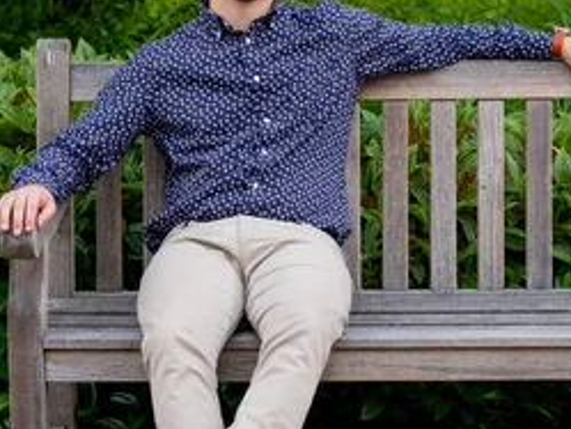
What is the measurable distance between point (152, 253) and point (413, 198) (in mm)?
691

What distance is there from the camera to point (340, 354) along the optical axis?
4762 mm

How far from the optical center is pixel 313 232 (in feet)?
16.3

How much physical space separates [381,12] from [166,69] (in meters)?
4.16

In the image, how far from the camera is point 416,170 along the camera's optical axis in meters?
5.63

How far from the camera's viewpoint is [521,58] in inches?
205

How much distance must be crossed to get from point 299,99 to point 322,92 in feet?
0.19

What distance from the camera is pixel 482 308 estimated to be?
512cm

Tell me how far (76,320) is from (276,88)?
0.64 metres

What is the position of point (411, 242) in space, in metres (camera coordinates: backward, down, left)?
(-5.55, 0.06, -0.29)

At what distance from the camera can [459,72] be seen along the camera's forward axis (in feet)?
17.1

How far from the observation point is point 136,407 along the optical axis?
17.6 feet

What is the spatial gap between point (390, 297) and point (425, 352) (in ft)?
1.51

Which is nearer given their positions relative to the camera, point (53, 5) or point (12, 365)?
point (12, 365)

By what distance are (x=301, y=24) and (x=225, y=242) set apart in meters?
0.52

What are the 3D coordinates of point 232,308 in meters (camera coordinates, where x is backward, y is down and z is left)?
(-4.82, 0.19, 0.11)

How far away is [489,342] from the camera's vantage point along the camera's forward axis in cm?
474

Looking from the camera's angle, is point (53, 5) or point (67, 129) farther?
point (53, 5)

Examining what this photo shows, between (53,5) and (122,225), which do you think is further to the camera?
(53,5)

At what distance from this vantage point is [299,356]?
4616mm

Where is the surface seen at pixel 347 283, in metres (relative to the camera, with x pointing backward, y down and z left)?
(-4.88, 0.14, -0.13)
